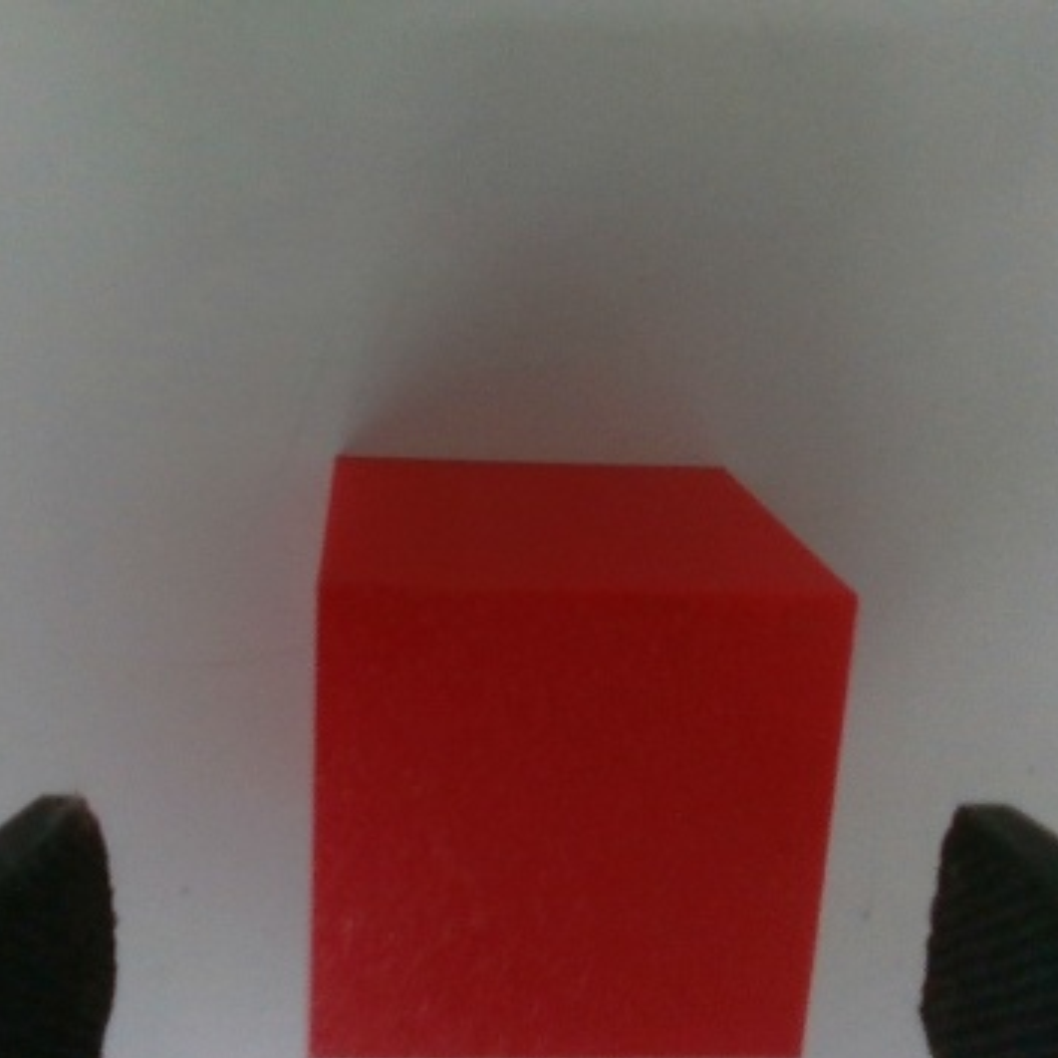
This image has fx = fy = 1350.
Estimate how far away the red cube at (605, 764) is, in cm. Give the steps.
Real span ≈ 4.7 cm
Endpoints: (314, 757), (834, 770)
Span in the image = √((834 - 314)² + (770 - 757)²) = 520 px
Depth = focal length × real span / span in the image = 1350 × 4.7 / 520 = 12.2 cm
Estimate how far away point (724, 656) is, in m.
0.116
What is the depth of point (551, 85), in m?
0.150
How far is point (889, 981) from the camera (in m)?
0.181
